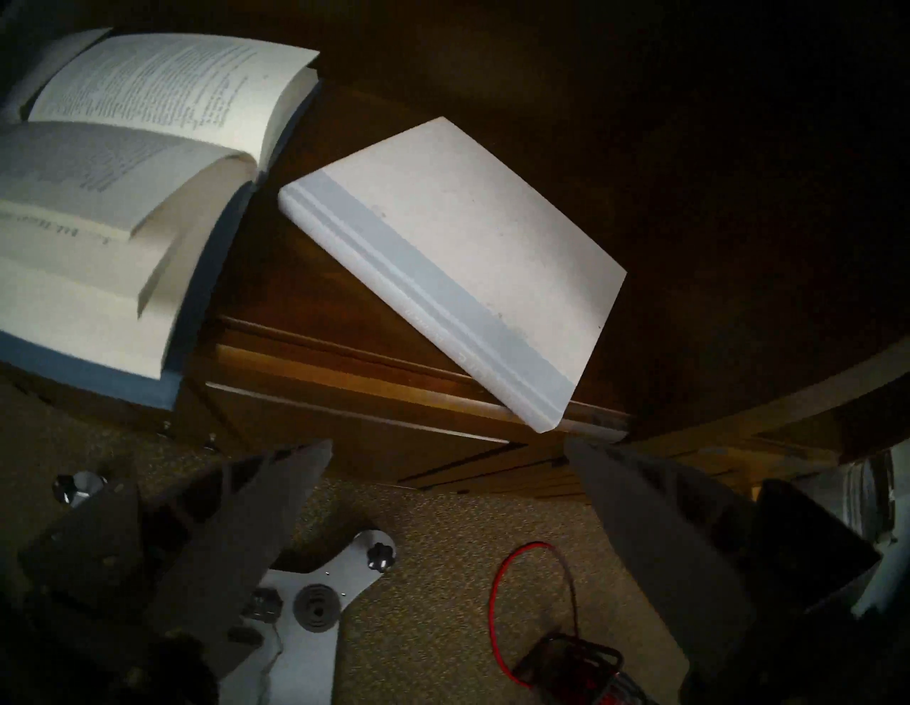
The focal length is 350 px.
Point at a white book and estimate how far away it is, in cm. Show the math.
Location: (428, 219)
Edges: (353, 154), (589, 356)
Size in pixels = sqrt((589 - 353)^2 + (356 - 154)^2) = 311 px
Actual size ≈ 23.5 cm
Distance from the camera = focal length * actual size / size in pixels = 350 * 23.5 / 311 = 26.4 cm
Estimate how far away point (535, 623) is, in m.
0.87
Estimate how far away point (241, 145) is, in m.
0.20
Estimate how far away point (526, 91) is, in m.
0.31
